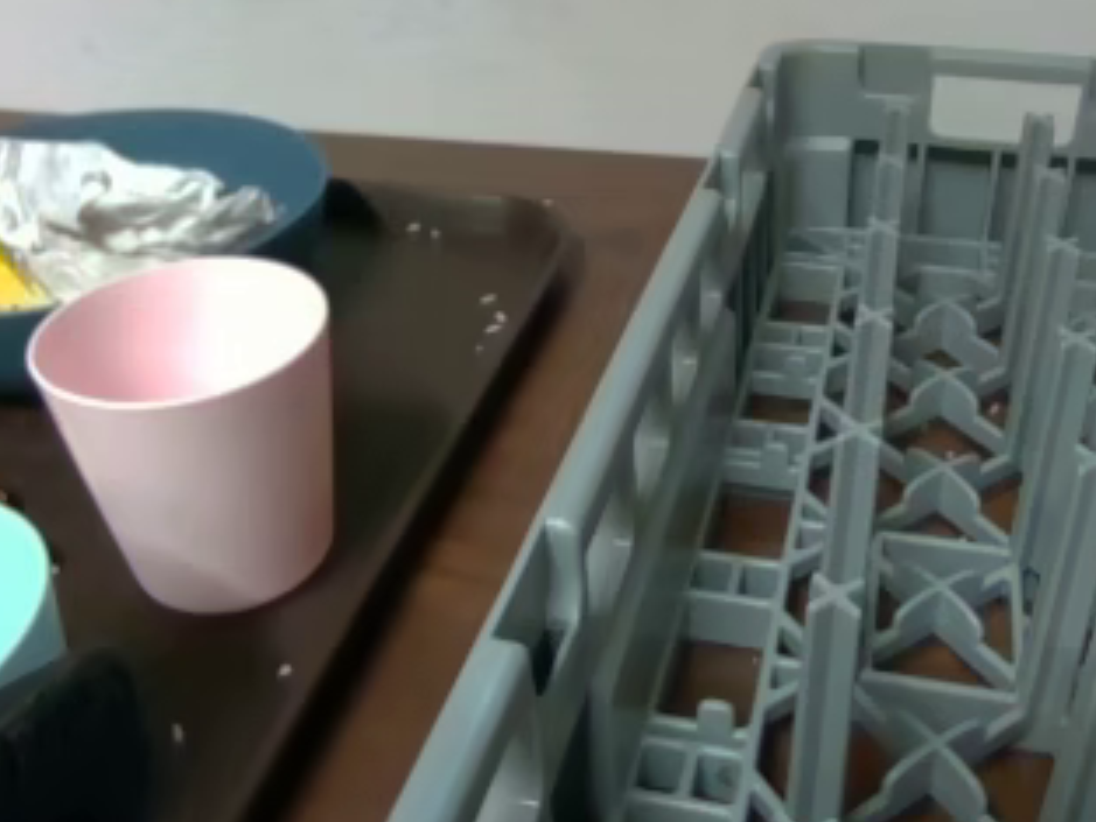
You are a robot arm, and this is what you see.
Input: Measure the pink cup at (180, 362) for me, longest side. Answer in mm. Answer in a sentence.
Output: Measured end to end, the pink cup at (180, 362) is approximately 99mm.
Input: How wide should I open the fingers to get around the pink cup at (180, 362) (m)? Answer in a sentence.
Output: The physical width of the pink cup at (180, 362) comes out to 0.067m.
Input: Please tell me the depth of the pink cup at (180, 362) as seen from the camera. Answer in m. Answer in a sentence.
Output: The camera sees the pink cup at (180, 362) at a depth of 0.336m.
